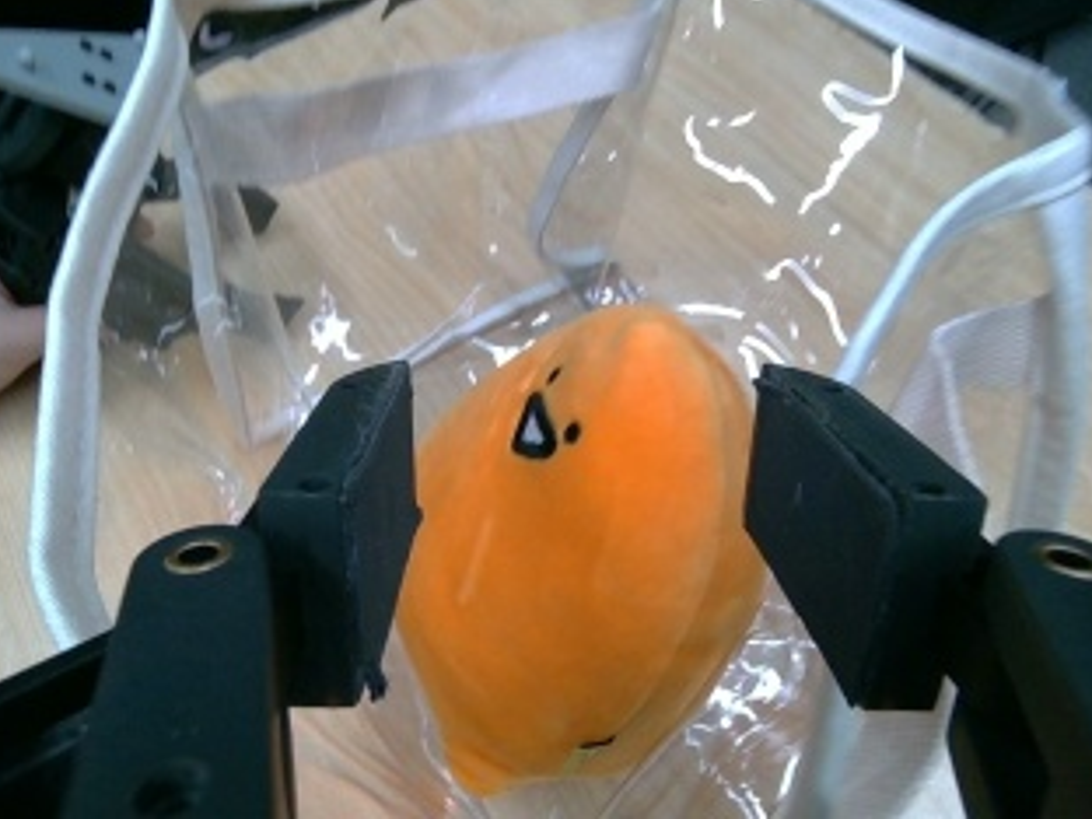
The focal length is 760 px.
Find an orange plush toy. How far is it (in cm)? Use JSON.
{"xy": [579, 600], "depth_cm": 18.1}
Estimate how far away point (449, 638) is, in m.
0.199
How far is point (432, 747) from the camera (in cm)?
27.1
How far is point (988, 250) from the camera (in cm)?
39.0
